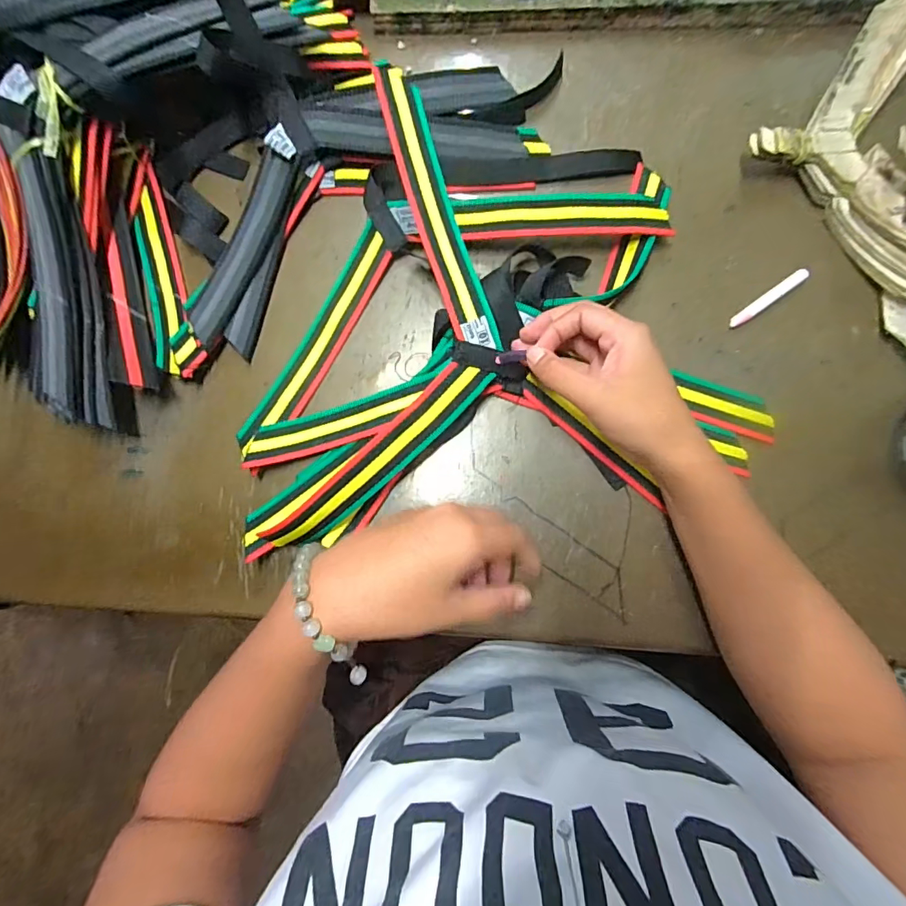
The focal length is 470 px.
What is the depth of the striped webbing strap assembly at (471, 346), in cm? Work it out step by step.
Edges: (236, 437), (773, 433)
Physical span ≈ 38.6 cm
Span in the image = √((773 - 236)² + (437 - 433)²) = 537 px
Distance from the camera = focal length · physical span / span in the image = 470 · 38.6 / 537 = 33.8 cm
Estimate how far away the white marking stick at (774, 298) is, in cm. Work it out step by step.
Edges: (729, 327), (809, 270)
Physical span ≈ 7.1 cm
Span in the image = √((809 - 729)² + (327 - 270)²) = 98 px
Distance from the camera = focal length · physical span / span in the image = 470 · 7.1 / 98 = 34.1 cm
